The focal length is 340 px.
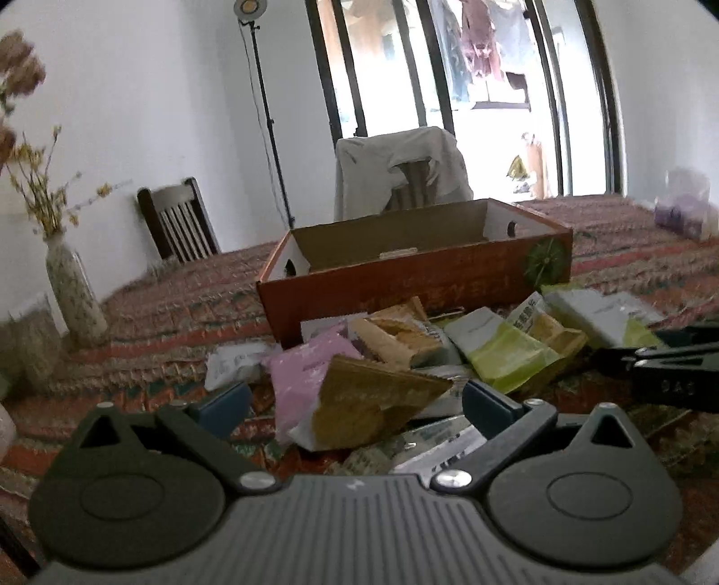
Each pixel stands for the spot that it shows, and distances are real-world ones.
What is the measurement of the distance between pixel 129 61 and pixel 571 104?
9.382 feet

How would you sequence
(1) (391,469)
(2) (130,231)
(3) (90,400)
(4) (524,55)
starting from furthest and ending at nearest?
1. (4) (524,55)
2. (2) (130,231)
3. (3) (90,400)
4. (1) (391,469)

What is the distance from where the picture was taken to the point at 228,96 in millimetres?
1651

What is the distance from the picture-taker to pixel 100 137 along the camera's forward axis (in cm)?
60.7

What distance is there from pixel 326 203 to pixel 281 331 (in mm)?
1767

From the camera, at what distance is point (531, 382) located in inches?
6.49

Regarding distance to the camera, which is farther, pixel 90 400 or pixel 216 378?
pixel 90 400

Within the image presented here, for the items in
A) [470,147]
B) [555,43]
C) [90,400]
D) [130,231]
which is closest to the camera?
[90,400]

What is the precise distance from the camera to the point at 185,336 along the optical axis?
1.280ft

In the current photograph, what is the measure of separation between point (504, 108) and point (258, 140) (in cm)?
305.5

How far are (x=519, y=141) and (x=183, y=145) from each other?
12.330 feet

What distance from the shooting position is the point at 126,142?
2.399ft

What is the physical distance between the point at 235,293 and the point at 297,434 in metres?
0.385

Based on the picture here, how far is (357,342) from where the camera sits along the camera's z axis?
0.239m

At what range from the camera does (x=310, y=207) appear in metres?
1.954

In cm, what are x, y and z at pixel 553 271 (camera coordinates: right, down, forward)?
(20.8, -3.1, 31.2)

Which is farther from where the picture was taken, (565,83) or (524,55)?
(524,55)

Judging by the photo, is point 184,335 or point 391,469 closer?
point 391,469

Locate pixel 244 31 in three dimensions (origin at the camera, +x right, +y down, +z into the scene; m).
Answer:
(-0.633, -1.511, 1.366)

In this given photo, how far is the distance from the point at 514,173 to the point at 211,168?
11.410 ft

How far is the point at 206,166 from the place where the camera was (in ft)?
4.409

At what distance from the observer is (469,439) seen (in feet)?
0.499

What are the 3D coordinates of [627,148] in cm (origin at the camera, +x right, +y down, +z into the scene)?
(224.8, -125.8, 189.6)
